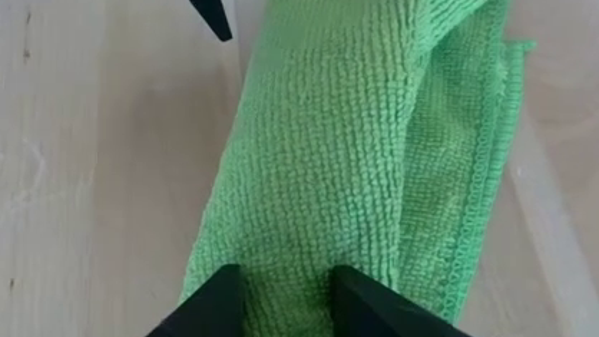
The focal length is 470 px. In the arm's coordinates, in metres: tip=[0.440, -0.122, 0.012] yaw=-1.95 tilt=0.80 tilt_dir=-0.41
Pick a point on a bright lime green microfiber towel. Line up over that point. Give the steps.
Bright lime green microfiber towel: at (350, 172)
Going straight down, the gripper lands at: (278, 291)
Gap right in the image ≈ 0.016 m
Gap up in the image ≈ 0.024 m
Image right, in the arm's axes = (cos(yaw), sin(yaw)) = (cos(-1.95), sin(-1.95)) = (-0.370, -0.929)
Image up, in the arm's axes = (-sin(yaw), cos(yaw)) = (0.929, -0.370)
Move = gap right × image right + gap up × image up = 0.016 × (-0.370, -0.929) + 0.024 × (0.929, -0.370) = (0.016, -0.024) m
Target = tip + move = (0.440, -0.122) + (0.016, -0.024) = (0.456, -0.146) m
Length of the move = √(0.016² + (-0.024)²) = 0.029 m
Lined up before the move (within 0.02 m)? 0.029 ≥ 0.02, so no
